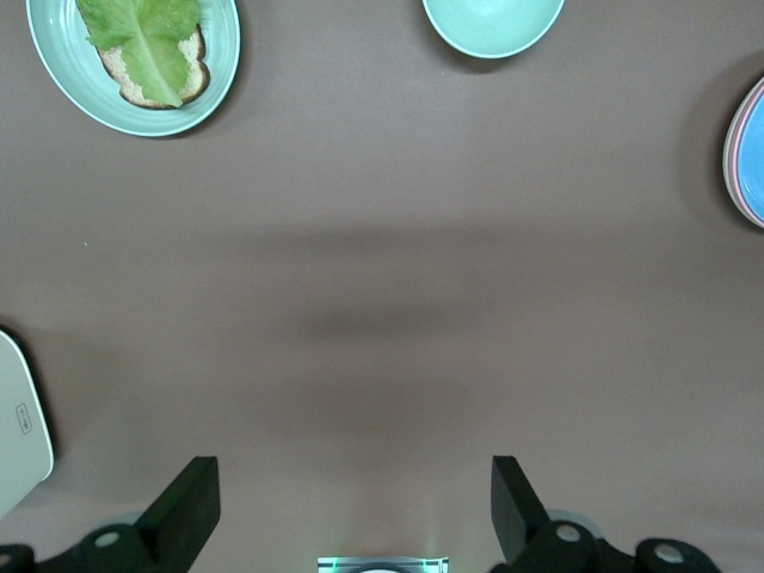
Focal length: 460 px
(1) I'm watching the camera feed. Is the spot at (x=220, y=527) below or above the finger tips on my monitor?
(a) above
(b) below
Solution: b
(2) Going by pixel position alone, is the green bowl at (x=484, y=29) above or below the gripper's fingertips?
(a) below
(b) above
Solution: b
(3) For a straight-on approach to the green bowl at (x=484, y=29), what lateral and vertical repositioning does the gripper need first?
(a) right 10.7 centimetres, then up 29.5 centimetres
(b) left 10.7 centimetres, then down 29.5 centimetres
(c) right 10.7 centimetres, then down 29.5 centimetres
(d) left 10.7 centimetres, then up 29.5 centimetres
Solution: a
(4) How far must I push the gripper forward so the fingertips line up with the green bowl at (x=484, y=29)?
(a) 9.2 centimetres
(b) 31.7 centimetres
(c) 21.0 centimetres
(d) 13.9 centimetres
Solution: b
